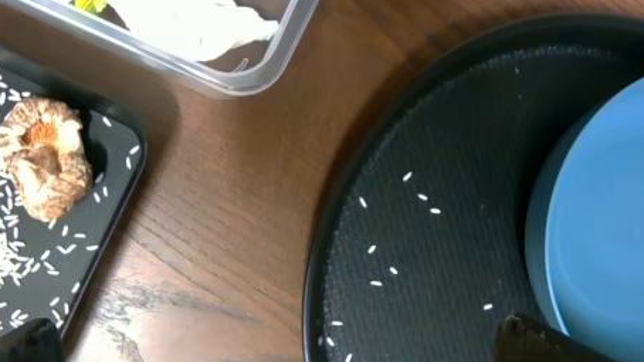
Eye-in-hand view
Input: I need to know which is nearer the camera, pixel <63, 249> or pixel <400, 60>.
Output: pixel <63, 249>
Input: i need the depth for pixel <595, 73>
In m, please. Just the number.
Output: 0.316
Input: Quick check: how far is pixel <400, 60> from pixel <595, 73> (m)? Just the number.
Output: 0.132
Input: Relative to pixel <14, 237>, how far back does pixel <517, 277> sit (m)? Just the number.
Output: 0.064
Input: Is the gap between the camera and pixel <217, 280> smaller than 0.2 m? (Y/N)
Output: N
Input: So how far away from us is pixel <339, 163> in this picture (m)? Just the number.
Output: 0.284
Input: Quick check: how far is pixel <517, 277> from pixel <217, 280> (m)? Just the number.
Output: 0.190
